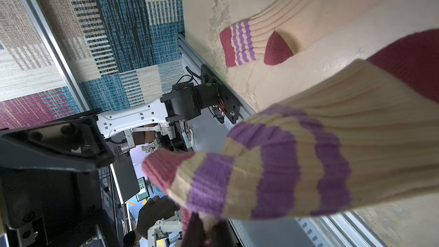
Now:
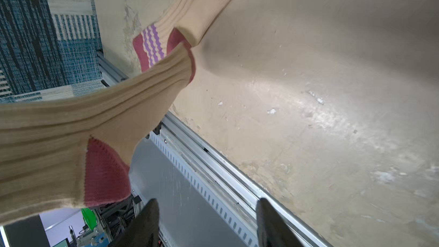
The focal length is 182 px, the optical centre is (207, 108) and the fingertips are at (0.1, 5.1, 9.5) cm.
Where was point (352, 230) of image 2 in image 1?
out of view
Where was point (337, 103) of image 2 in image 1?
out of view
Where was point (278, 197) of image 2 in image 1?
[378, 232]
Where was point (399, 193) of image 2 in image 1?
out of view
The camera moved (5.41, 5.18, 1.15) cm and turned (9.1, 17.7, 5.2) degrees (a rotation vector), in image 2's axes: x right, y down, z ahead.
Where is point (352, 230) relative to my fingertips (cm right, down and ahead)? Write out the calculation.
Match in image 1: out of view, so can't triangulate
Estimated depth ≈ 18.4 cm
Right of the camera ≈ 14.8 cm
Down from the camera ≈ 11.6 cm
From the fingertips = (right, down, depth) - fingertips = (14.8, 11.6, 18.4) - (0.1, 5.1, 9.5) = (14.7, 6.5, 8.9) cm
Between the fingers? no
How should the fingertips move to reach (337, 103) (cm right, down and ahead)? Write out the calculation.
Match in image 1: out of view, so can't triangulate
Estimated depth ≈ 16.3 cm
Right of the camera = (x - centre x) * depth / focal length = (337 - 207) * 16.3 / 182 = 11.6 cm
Down from the camera = (y - centre y) * depth / focal length = (103 - 108) * 16.3 / 182 = -0.4 cm
From the fingertips = (right, down, depth) - fingertips = (11.6, -0.4, 16.3) - (0.1, 5.1, 9.5) = (11.5, -5.5, 6.8) cm
Between the fingers? no
